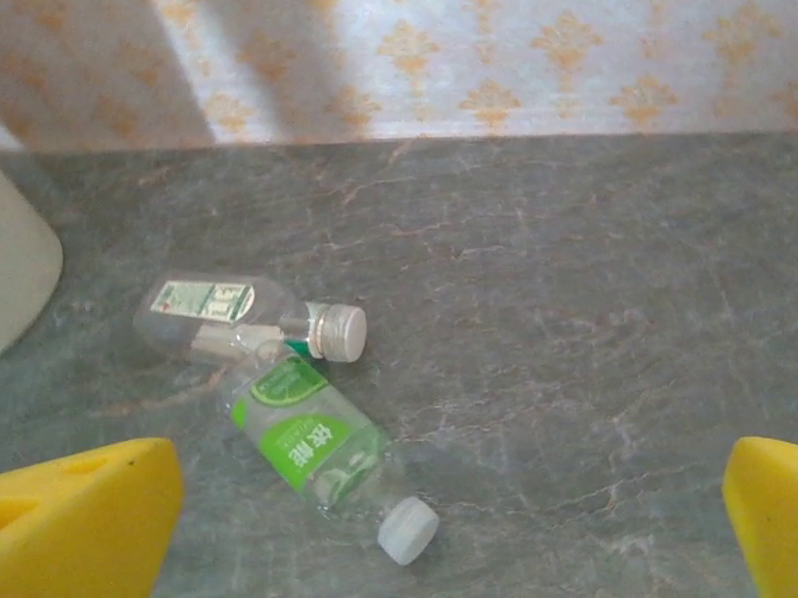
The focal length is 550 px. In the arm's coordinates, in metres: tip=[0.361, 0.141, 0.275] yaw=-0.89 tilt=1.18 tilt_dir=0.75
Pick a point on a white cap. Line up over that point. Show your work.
White cap: at (409, 527)
Spot straight below the gripper: below the picture
Error right in the picture ≈ -0.056 m
Error up in the picture ≈ 0.049 m
Picture right, in the arm's axes = (cos(yaw), sin(yaw)) = (cos(-0.89), sin(-0.89)) = (0.629, -0.777)
Picture up, in the arm's axes = (-sin(yaw), cos(yaw)) = (0.777, 0.629)
Move = error right · picture right + error up · picture up = -0.056 · (0.629, -0.777) + 0.049 · (0.777, 0.629) = (0.003, 0.074) m
Target = tip + move = (0.361, 0.141) + (0.003, 0.074) = (0.364, 0.215) m
Distance to move = √(0.003² + 0.074²) = 0.074 m
Already lined up (within 0.02 m)? 0.074 ≥ 0.02, so no
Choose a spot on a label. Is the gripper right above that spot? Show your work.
Label: at (223, 303)
Spot straight below the gripper: below the picture
Error right in the picture ≈ -0.192 m
Error up in the picture ≈ 0.195 m
Picture right, in the arm's axes = (cos(yaw), sin(yaw)) = (cos(-0.89), sin(-0.89)) = (0.629, -0.777)
Picture up, in the arm's axes = (-sin(yaw), cos(yaw)) = (0.777, 0.629)
Move = error right · picture right + error up · picture up = -0.192 · (0.629, -0.777) + 0.195 · (0.777, 0.629) = (0.031, 0.272) m
Target = tip + move = (0.361, 0.141) + (0.031, 0.272) = (0.392, 0.413) m
Distance to move = √(0.031² + 0.272²) = 0.274 m
Lined up (within 0.02 m)? 0.274 ≥ 0.02, so no
